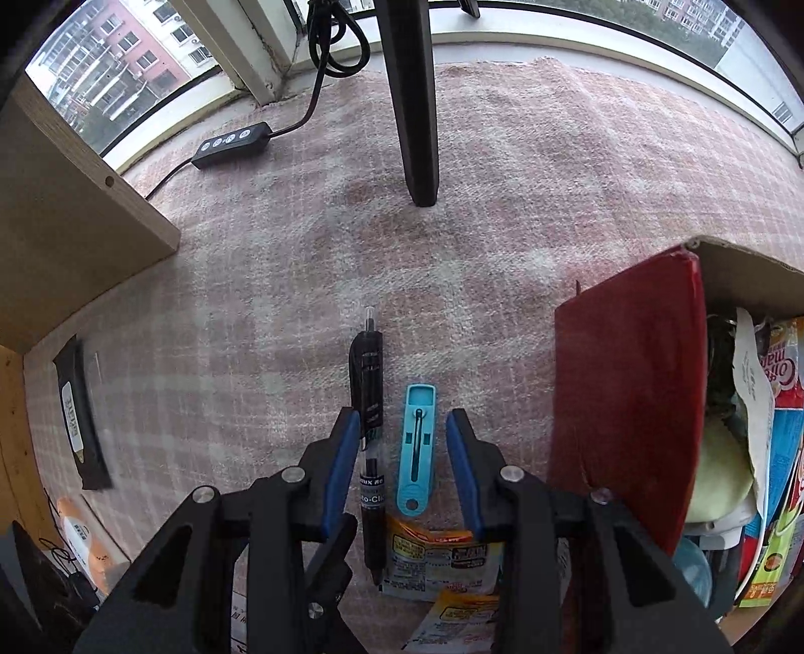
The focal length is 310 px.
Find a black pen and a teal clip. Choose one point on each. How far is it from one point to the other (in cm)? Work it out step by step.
Black pen: pixel (367, 346), depth ≈ 14.9 cm
Teal clip: pixel (414, 484), depth ≈ 13.8 cm
Gap in the image plane ≈ 7.1 cm
Depth gap = 14.9 − 13.8 = 1.1 cm
Distance = √(gap in the image plane² + depth gap²) = √(7.1² + 1.1²) = 7.2 cm
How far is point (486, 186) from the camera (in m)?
0.15
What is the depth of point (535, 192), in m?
0.15
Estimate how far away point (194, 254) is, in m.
0.17
